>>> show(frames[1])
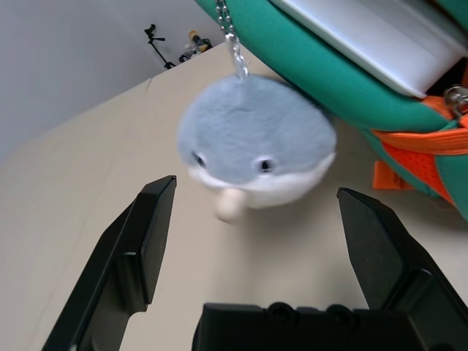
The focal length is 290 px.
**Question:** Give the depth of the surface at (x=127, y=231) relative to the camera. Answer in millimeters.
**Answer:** 83 mm

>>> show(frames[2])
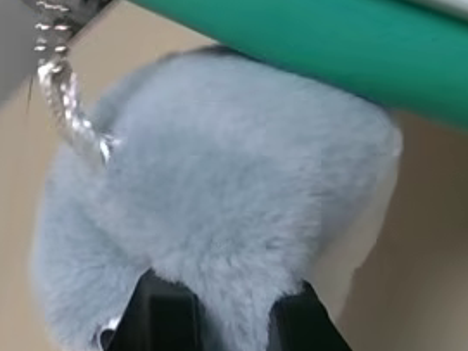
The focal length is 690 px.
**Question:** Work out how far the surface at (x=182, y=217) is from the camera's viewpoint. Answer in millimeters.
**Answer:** 124 mm

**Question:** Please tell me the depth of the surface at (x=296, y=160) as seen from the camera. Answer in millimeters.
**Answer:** 122 mm

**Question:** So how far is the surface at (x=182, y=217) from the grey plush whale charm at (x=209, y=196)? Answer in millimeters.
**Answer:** 6 mm

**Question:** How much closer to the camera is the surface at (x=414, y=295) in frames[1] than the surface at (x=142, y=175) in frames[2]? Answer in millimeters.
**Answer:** 48 mm

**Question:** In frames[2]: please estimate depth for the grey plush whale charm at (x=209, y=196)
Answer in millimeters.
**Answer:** 125 mm

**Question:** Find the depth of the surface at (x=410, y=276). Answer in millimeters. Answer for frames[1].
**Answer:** 78 mm

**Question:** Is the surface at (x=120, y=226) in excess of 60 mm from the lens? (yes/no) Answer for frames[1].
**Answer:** Yes

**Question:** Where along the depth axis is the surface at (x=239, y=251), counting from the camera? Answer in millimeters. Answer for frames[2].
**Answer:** 120 mm

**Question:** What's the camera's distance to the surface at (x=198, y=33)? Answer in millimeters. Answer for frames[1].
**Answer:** 2098 mm

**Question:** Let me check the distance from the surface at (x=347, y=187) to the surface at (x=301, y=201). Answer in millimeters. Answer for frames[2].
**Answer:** 9 mm

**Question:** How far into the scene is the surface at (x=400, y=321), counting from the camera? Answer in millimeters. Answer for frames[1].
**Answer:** 60 mm

